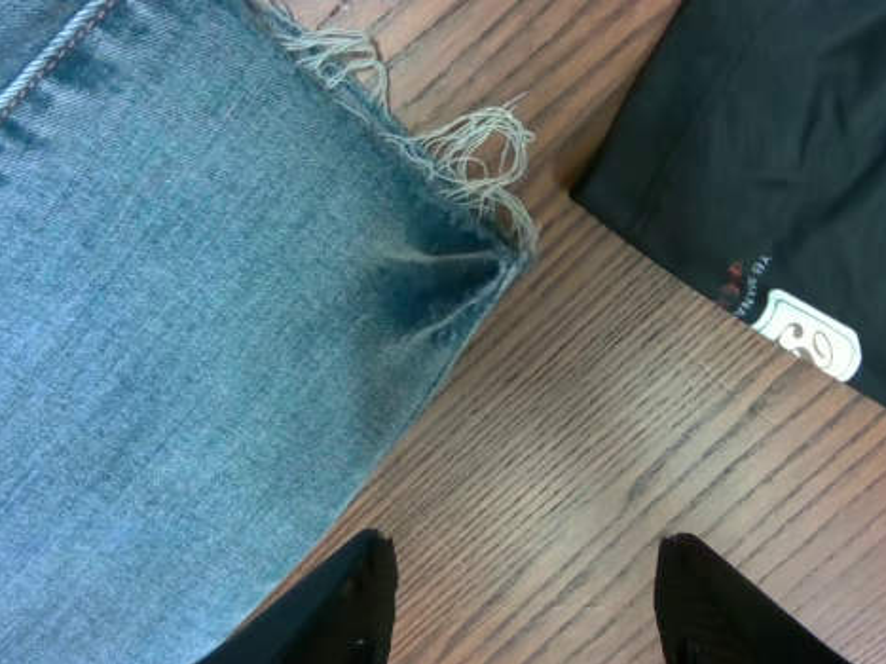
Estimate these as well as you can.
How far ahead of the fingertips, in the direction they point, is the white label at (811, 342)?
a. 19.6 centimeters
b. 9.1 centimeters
b
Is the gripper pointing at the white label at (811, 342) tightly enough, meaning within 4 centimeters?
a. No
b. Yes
a
